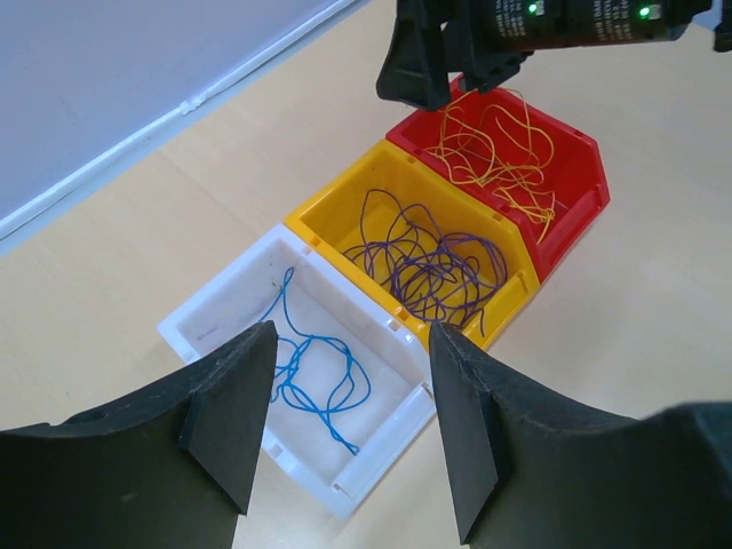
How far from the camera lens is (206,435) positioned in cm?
8.7

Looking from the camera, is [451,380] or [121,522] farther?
[451,380]

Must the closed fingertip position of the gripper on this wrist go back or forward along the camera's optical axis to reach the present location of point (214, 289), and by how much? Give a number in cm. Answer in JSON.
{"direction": "forward", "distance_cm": 17.5}

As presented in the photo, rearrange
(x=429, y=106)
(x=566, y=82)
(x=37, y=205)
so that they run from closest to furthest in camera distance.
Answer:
(x=429, y=106), (x=37, y=205), (x=566, y=82)

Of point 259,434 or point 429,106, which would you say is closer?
point 259,434

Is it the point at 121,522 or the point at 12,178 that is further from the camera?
the point at 12,178

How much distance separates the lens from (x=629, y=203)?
446mm

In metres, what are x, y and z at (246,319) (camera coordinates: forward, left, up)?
(0.381, 0.105, -0.033)

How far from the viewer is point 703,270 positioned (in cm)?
41.0

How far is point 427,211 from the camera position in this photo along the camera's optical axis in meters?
0.391

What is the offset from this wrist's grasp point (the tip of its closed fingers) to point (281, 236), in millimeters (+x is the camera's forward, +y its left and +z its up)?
(190, 60, 50)

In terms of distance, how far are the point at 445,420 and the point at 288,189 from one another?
1.229 feet

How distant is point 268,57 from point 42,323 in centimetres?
39.2

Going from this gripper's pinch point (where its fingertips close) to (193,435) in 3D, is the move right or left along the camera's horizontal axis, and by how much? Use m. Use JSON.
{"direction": "left", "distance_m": 0.026}

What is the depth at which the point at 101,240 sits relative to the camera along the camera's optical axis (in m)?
0.432

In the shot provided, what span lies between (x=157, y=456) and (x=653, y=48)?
0.695 m

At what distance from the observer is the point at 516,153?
437 millimetres

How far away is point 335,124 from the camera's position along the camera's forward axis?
0.497m

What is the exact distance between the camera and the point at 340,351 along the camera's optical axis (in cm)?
37.2

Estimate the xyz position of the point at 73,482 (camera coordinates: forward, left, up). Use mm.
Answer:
(52, 35, -24)

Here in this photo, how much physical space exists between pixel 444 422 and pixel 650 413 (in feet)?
1.026

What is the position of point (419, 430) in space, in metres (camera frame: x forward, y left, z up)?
(0.316, -0.035, -0.106)

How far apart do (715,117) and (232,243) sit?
54.5 cm

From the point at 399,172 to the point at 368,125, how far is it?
0.139m

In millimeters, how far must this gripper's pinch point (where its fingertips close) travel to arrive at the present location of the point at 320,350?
233

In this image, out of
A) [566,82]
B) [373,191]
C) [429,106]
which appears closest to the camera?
[429,106]

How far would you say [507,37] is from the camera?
0.268 metres
